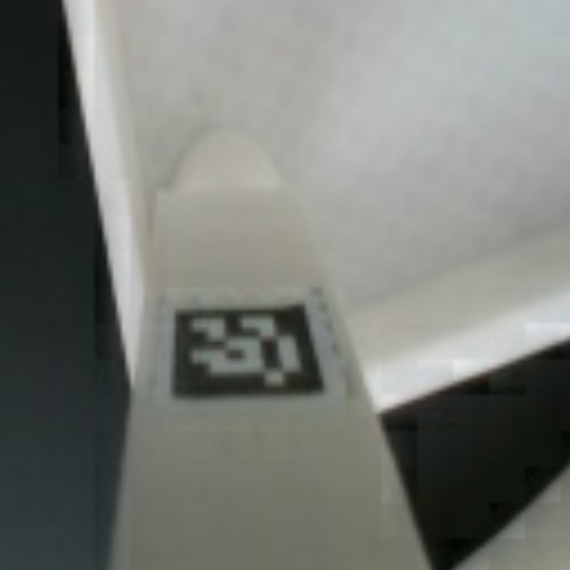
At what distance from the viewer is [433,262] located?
193 mm

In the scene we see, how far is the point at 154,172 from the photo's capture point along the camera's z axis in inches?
7.21

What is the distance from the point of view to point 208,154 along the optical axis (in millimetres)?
182

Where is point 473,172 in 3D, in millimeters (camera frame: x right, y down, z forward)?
(48, -16, 191)

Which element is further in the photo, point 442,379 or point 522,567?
point 522,567

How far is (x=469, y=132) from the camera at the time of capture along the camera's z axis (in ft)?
0.620

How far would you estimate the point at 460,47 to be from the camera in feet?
0.608

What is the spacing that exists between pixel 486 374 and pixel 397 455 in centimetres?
2.7

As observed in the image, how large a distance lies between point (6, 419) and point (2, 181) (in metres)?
0.039

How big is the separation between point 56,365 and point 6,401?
0.016 meters

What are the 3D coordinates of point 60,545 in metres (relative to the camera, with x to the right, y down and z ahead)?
(-0.066, 0.043, 0.202)

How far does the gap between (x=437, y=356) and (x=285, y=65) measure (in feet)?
0.181

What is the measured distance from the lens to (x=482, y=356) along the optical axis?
6.85 inches

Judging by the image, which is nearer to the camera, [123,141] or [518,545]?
[123,141]

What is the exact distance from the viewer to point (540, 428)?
0.207 meters

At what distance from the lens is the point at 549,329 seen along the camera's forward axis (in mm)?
176

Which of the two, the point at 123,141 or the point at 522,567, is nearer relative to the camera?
the point at 123,141

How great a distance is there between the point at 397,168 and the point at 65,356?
3.71 inches

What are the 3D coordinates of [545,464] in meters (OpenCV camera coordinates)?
(0.073, 0.029, 0.209)

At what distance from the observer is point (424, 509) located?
0.686 feet

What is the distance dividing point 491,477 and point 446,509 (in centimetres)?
1.3
